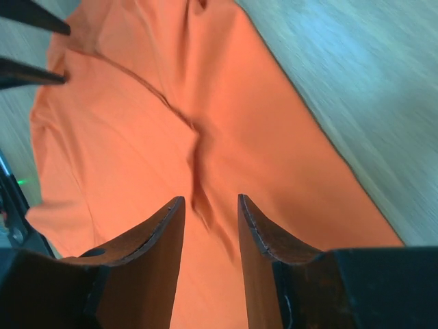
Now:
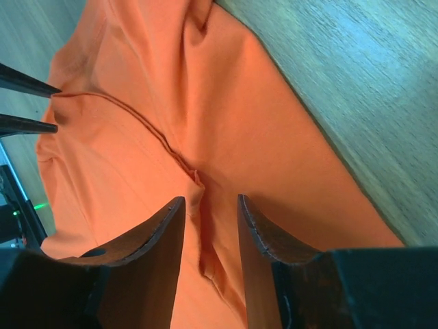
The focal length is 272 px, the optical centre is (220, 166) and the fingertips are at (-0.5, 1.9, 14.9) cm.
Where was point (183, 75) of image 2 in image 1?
[185, 40]
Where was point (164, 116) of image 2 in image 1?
[166, 77]
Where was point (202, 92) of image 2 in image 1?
[200, 55]
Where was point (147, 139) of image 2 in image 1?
[147, 100]
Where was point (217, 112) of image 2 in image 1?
[212, 74]
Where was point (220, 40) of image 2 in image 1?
[216, 12]
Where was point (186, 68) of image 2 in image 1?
[188, 33]
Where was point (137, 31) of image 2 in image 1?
[146, 4]
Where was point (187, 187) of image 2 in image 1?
[184, 138]
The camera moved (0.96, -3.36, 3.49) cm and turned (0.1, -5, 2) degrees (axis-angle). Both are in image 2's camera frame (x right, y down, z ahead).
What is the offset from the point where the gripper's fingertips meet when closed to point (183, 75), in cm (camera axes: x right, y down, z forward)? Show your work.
In image 1: (185, 40)
Lens distortion: small
Without the rotation = (185, 40) rotated by (-0.1, 5, -2) degrees = (205, 42)
Disparity in y = 42 - 75 = -33 px
Pixels from centre = 42 - 166 = -124 px
Depth = (focal length * move down - pixels from centre * move ahead) / disparity = (272 * (-3.36) - (-124) * 3.49) / (-33) = (-913.92 - (-432.76)) / (-33) = -481.16 / (-33) = 14.6 cm
Right of the camera = (x - centre x) * depth / focal length = (183 - 220) * 14.6 / 272 = -2.0 cm
Down from the camera = (y - centre y) * depth / focal length = (75 - 166) * 14.6 / 272 = -4.9 cm
From the fingertips = (right, down, depth) - fingertips = (-2.0, -4.9, 14.6) - (-0.5, 1.9, 14.9) = (-1.5, -6.8, -0.3) cm
Between the fingers? no
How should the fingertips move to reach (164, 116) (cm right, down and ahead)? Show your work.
In image 1: (166, 77)
Lens distortion: small
Without the rotation = (166, 77) rotated by (-0.1, 5, -2) degrees = (187, 80)
Disparity in y = 80 - 116 = -36 px
Pixels from centre = 80 - 166 = -86 px
Depth = (focal length * move down - pixels from centre * move ahead) / disparity = (272 * (-3.36) - (-86) * 3.49) / (-36) = (-913.92 - (-300.14)) / (-36) = -613.78 / (-36) = 17.0 cm
Right of the camera = (x - centre x) * depth / focal length = (164 - 220) * 17.0 / 272 = -3.5 cm
Down from the camera = (y - centre y) * depth / focal length = (116 - 166) * 17.0 / 272 = -3.1 cm
From the fingertips = (right, down, depth) - fingertips = (-3.5, -3.1, 17.0) - (-0.5, 1.9, 14.9) = (-3.0, -5.0, 2.1) cm
Between the fingers? no
